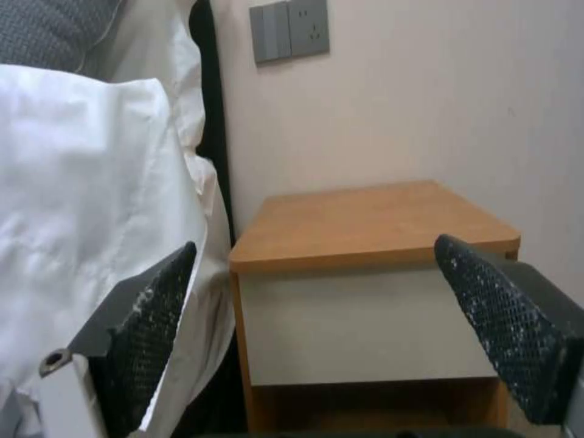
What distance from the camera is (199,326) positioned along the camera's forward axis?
459 mm

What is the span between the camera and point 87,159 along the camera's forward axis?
0.523 feet

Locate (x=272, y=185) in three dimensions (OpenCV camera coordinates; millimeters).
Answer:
(-44, -70, 739)

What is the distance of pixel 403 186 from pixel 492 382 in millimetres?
327

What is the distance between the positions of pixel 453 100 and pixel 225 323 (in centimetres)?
60.8

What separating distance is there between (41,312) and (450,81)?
74.8 cm

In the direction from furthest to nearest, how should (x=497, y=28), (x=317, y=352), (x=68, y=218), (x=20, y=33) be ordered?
(x=497, y=28) → (x=317, y=352) → (x=20, y=33) → (x=68, y=218)

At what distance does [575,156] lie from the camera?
666mm

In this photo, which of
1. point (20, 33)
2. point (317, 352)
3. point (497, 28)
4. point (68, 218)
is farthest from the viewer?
point (497, 28)

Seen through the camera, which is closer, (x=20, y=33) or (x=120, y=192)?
(x=120, y=192)

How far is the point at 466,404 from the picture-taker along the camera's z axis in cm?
56.8

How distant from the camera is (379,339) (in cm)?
44.5

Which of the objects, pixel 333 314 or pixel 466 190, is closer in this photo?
pixel 333 314

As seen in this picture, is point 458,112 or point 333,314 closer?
point 333,314

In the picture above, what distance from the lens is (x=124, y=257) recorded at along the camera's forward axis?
17.0 centimetres

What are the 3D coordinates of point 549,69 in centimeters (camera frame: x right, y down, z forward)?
(55.8, -24.9, 63.2)

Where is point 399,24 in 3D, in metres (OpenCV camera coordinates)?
(0.236, -0.323, 0.638)

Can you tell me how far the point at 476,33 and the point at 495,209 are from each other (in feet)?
1.005

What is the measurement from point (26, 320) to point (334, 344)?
0.381 m

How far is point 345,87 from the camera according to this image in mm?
677

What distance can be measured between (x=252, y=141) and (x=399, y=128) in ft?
1.140

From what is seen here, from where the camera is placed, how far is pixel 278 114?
70.1cm

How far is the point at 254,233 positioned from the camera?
1.695 feet
